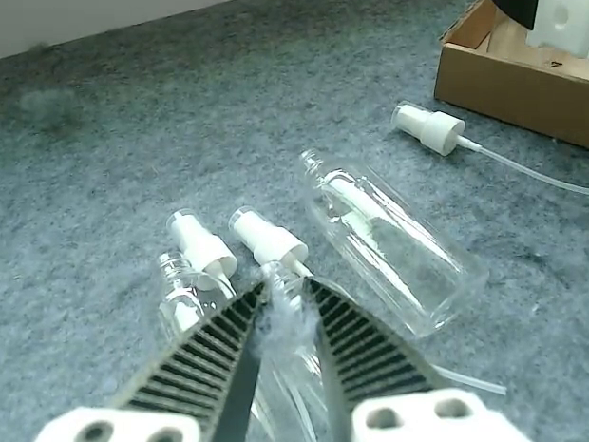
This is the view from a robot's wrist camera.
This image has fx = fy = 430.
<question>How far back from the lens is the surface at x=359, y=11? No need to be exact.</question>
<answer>around 39cm</answer>
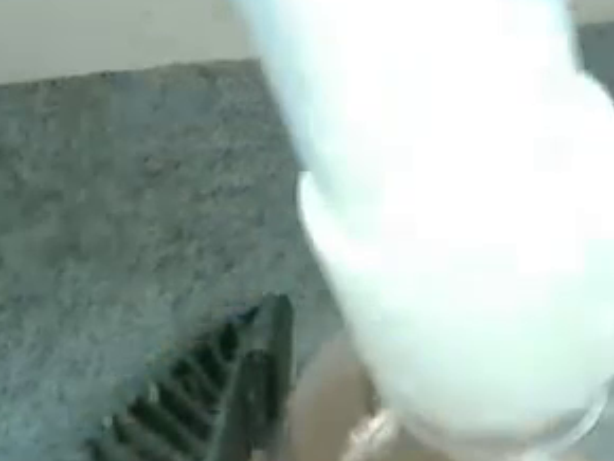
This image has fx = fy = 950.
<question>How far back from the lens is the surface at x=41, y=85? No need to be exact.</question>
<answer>around 28cm</answer>
